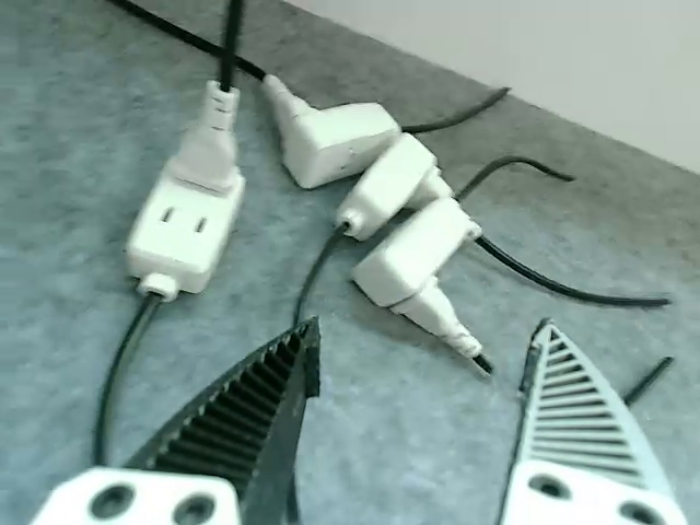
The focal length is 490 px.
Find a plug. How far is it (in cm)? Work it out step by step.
Position in the image: (331, 144)
Endpoints: (310, 187), (331, 107)
Apparent size = sqrt((331 - 310)^2 + (187 - 107)^2) = 83 px
Real size: about 3.6 cm
Distance = focal length * real size / apparent size = 490 * 3.6 / 83 = 21.3 cm
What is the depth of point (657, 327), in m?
0.262
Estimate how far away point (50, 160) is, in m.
0.195
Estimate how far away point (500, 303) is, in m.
0.234
